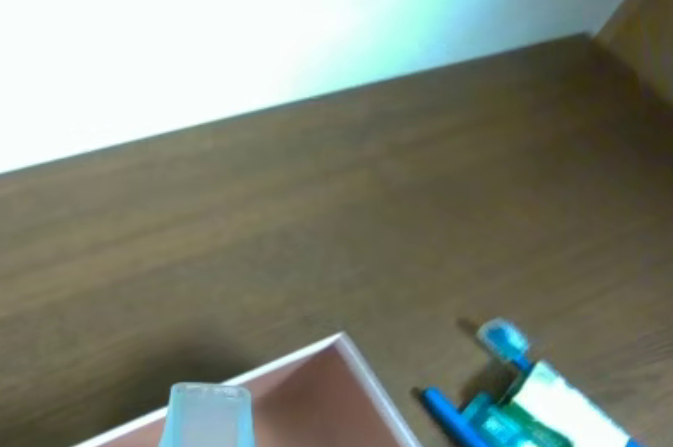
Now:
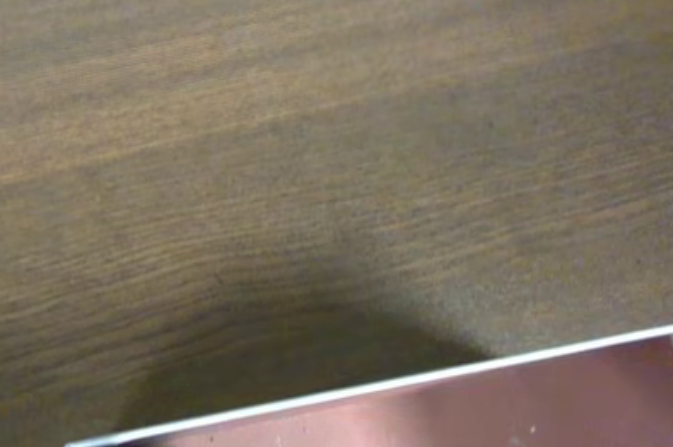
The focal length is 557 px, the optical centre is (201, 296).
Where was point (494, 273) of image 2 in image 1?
[289, 337]
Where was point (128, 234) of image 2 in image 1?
[77, 340]
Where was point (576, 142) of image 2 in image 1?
[328, 260]
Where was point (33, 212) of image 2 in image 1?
[18, 333]
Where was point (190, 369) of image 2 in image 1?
[121, 411]
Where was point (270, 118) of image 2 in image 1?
[153, 265]
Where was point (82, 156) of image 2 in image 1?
[44, 298]
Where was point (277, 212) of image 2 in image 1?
[162, 318]
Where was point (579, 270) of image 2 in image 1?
[337, 330]
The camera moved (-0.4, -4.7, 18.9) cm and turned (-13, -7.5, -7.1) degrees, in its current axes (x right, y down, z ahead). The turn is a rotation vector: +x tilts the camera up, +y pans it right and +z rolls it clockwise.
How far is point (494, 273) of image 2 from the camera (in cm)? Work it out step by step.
Same point in image 1: (289, 337)
Lens distortion: small
Corrected for the turn = (289, 337) rotated by (13, 7.5, 7.1) degrees = (369, 225)
Parallax in x = 369 - 494 = -125 px
Pixels from centre = 369 - 201 = 168 px
Depth = (focal length × move right - pixels from centre × move ahead) / parallax = (557 × (-0.4) - 168 × 18.9) / (-125) = (-222.8 - 3175.2) / (-125) = -3398 / (-125) = 27.2 cm
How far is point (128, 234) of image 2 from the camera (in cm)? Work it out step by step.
Same point in image 1: (77, 340)
Lens distortion: small
Corrected for the turn = (77, 340) rotated by (13, 7.5, 7.1) degrees = (154, 202)
Parallax in y = 202 - 234 = -32 px
Pixels from centre = 202 - 296 = -94 px
Depth = (focal length × move down - pixels from centre × move ahead) / parallax = (557 × (-4.7) - (-94) × 18.9) / (-32) = (-2617.9 - (-1776.6)) / (-32) = -841.3 / (-32) = 26.3 cm
